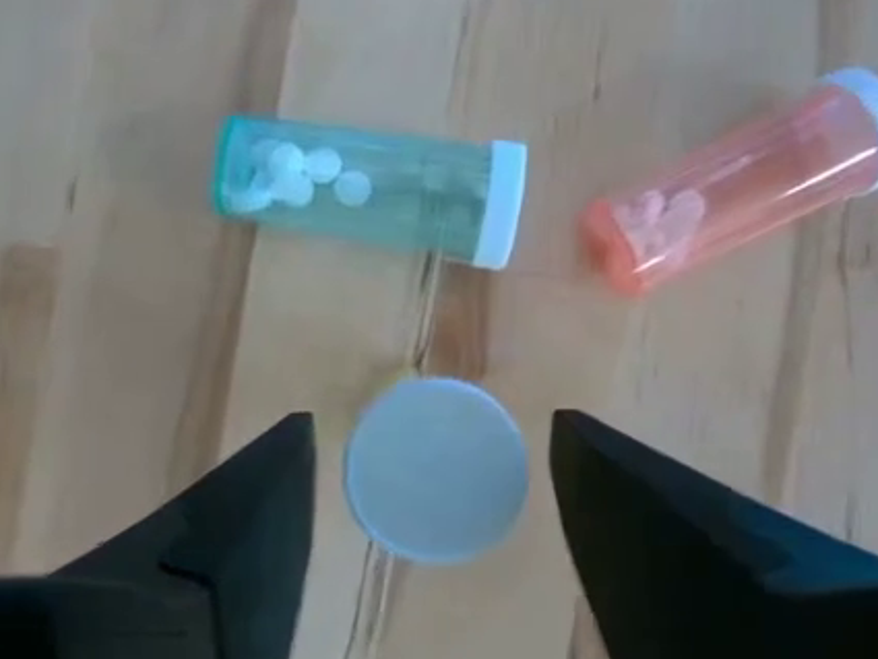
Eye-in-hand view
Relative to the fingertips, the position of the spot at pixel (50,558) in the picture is lower.
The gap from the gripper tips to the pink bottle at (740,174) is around 0.100m.
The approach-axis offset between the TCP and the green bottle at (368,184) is 0.056m.
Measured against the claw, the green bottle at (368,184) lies left.
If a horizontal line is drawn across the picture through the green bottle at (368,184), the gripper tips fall below it.
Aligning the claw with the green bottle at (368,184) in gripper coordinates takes 0.014m left and 0.032m up.
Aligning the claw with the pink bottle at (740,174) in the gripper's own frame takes 0.072m right and 0.034m up.
